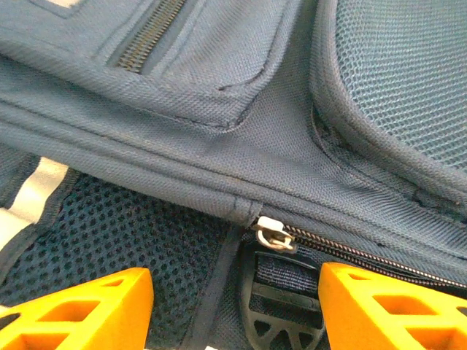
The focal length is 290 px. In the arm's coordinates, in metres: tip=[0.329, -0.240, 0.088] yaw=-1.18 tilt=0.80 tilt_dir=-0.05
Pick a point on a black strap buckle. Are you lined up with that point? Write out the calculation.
Black strap buckle: at (281, 310)
Where the gripper would land, going straight down: (223, 274)
Offset right in the picture ≈ 0.017 m
Offset up in the picture ≈ -0.011 m
Picture right, in the arm's axes = (cos(yaw), sin(yaw)) = (cos(-1.18), sin(-1.18)) = (0.381, -0.925)
Picture up, in the arm's axes = (-sin(yaw), cos(yaw)) = (0.925, 0.381)
Move = offset right × picture right + offset up × picture up = 0.017 × (0.381, -0.925) + (-0.011) × (0.925, 0.381) = (-0.004, -0.020) m
Target = tip + move = (0.329, -0.240) + (-0.004, -0.020) = (0.325, -0.260) m
Distance to move = √((-0.004)² + (-0.020)²) = 0.02040 m
Lined up (within 0.02 m)? 0.02040 ≥ 0.02, so no
